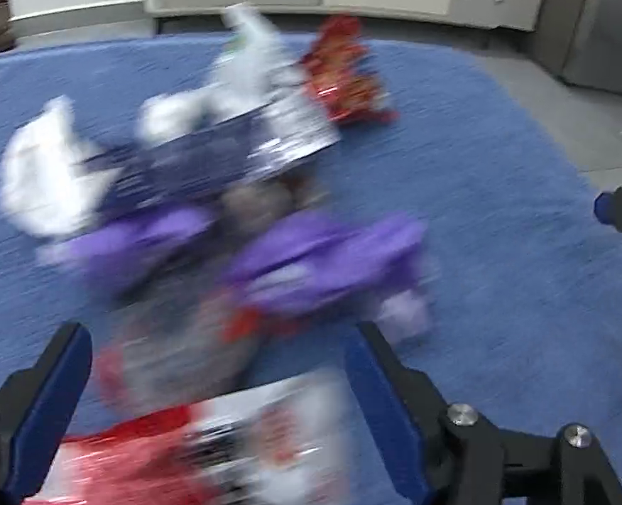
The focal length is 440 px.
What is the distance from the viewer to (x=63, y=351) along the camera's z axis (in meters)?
0.089

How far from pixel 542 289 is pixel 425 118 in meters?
0.187

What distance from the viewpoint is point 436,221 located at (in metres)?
0.287

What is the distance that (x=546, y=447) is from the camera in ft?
0.260

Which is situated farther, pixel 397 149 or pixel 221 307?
pixel 397 149

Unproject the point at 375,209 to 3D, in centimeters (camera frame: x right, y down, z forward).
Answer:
(4.3, -2.7, 28.5)

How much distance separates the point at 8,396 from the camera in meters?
0.071

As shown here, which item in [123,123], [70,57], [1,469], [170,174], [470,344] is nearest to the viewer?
[1,469]

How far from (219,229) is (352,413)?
0.356 feet

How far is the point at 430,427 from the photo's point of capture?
82 millimetres

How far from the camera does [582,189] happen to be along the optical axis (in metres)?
0.353

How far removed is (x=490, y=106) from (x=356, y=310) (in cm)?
31.2

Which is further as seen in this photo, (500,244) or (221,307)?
(500,244)

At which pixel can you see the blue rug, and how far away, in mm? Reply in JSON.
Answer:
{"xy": [545, 195], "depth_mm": 333}

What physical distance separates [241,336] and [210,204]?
6.4 cm

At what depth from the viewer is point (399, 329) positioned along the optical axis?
0.226 metres

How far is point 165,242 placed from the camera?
0.189 meters

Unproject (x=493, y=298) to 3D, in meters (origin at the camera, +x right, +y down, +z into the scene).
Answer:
(0.114, 0.030, 0.253)
